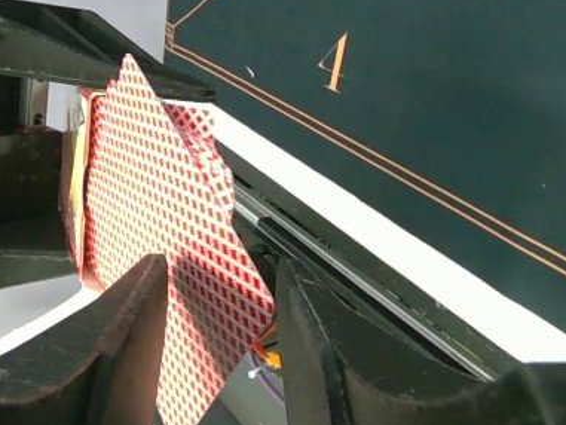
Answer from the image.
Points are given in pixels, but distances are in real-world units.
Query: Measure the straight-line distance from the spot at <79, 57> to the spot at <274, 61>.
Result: 12.3 inches
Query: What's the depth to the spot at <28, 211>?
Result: 9.7 inches
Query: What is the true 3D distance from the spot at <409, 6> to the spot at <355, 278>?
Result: 8.3 inches
